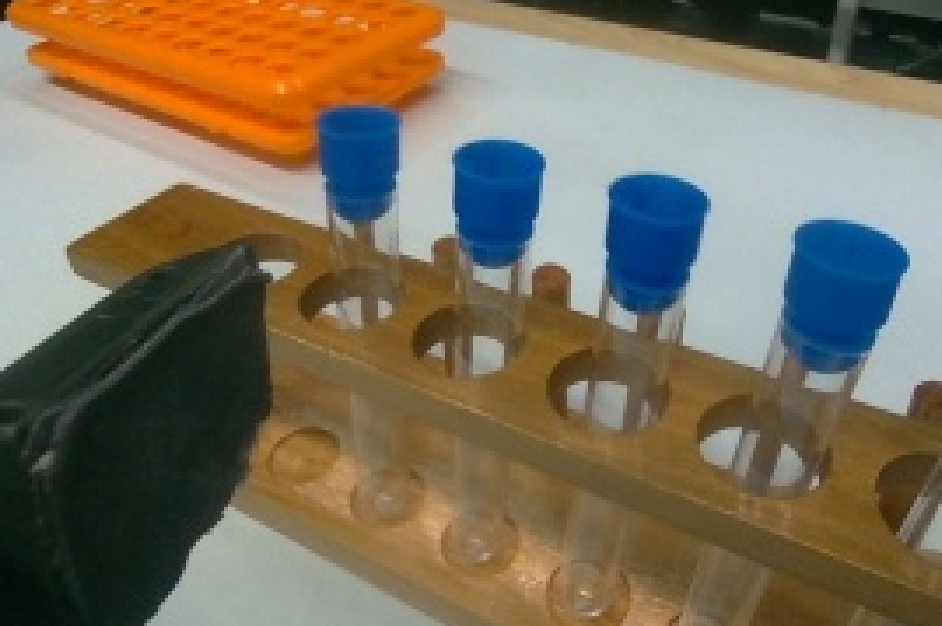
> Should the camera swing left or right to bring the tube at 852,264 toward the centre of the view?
right
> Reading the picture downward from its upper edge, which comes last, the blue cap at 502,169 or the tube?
the tube
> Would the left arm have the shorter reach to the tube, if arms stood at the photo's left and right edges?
no
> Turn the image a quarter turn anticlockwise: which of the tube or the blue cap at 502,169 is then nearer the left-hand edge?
the blue cap
